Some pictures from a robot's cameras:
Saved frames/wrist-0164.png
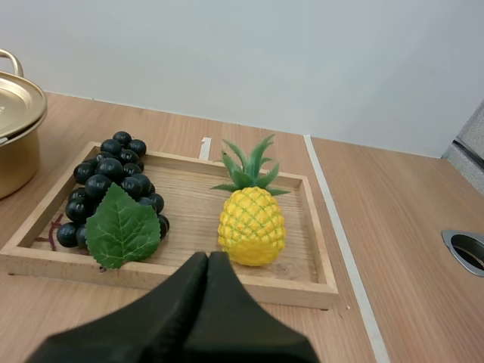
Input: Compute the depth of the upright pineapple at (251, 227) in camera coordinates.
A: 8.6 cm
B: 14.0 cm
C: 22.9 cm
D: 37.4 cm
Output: C
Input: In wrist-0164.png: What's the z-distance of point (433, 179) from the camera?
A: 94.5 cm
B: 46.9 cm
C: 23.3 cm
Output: B
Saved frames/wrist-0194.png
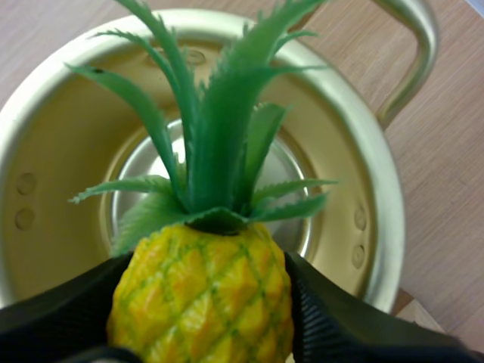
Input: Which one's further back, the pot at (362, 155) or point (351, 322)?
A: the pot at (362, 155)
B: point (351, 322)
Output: A
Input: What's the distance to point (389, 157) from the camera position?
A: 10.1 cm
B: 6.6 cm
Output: A
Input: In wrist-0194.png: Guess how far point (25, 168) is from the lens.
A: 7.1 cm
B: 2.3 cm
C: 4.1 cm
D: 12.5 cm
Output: D
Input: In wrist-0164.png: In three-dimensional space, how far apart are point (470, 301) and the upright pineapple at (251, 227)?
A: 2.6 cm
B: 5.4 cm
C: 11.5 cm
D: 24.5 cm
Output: D
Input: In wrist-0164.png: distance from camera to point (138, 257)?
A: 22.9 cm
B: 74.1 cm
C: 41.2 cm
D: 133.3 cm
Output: A
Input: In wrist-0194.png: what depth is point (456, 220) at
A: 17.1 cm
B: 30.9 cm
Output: A
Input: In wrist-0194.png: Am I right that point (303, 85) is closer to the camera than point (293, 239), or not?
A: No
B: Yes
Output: B
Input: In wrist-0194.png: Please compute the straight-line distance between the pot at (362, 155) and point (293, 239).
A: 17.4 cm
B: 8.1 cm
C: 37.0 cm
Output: B
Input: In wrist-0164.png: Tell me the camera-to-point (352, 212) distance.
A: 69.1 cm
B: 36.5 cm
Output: B
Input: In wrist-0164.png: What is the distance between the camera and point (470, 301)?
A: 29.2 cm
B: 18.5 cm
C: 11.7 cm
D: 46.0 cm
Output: A
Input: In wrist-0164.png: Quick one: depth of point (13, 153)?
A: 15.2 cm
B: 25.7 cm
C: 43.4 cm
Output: B
